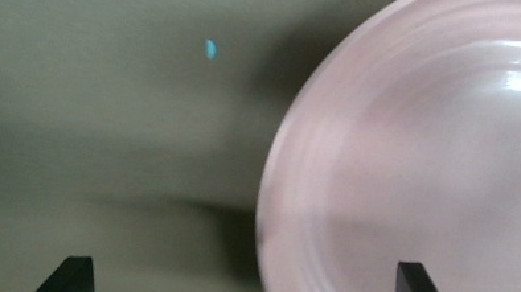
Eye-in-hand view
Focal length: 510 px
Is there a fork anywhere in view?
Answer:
No, there isn't.
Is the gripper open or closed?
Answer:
The gripper is open, with its two dark tips far apart.
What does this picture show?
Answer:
A shiny pale pink plate, partly out of view, rests on a grey-brown surface near a tiny blue speck, with two dark gripper tips at the bottom edge.
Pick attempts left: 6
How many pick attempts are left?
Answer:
6 pick attempts
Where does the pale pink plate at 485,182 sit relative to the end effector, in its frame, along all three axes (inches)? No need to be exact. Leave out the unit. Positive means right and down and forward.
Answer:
(4, -1, 2)
